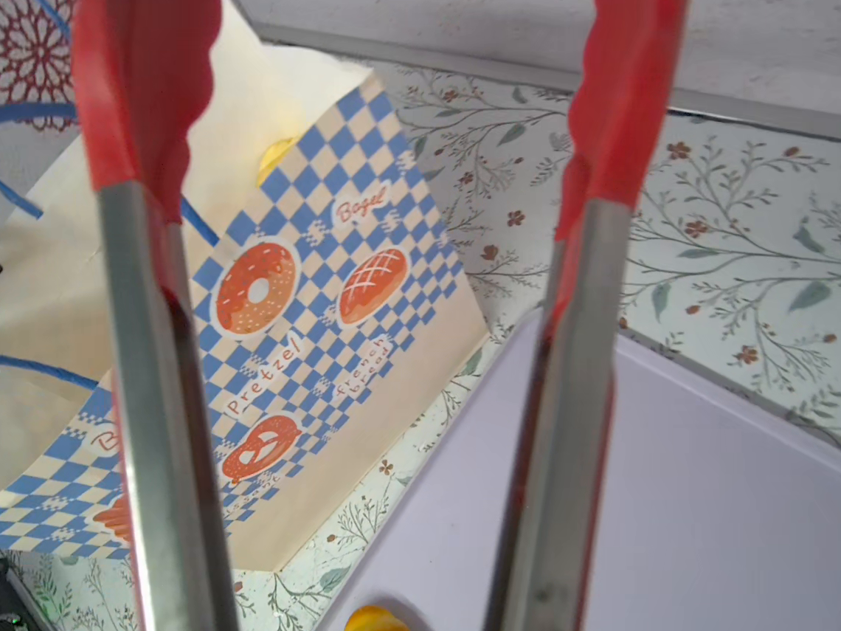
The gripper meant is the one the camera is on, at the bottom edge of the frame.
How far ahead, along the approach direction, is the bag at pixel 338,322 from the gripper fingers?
0.207 metres.
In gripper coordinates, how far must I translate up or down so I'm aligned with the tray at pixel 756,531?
Down: 0.167 metres.
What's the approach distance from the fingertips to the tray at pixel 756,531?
0.176 metres.
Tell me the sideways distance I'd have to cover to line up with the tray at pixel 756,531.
Right: 0.266 metres.
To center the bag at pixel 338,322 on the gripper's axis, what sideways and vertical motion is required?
Left: 0.010 metres, down: 0.037 metres.
